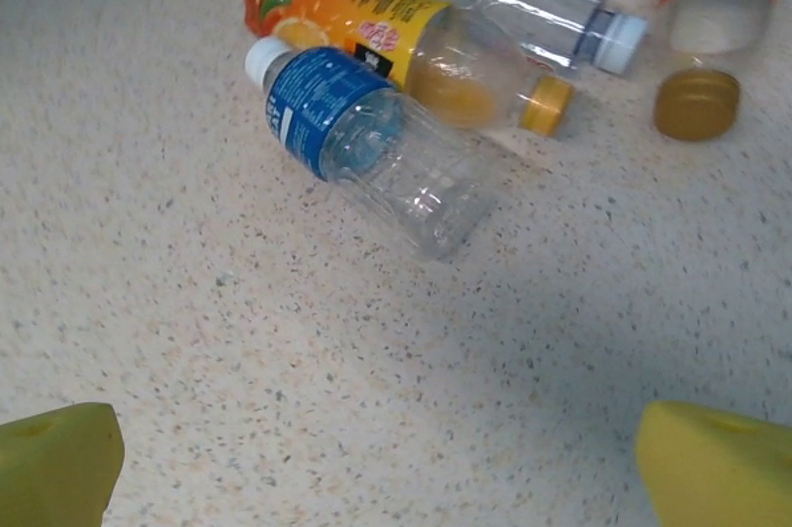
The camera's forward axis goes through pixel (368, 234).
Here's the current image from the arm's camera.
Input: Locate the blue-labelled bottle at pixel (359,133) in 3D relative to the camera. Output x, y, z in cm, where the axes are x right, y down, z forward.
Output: (-0.4, -4.9, 25.2)
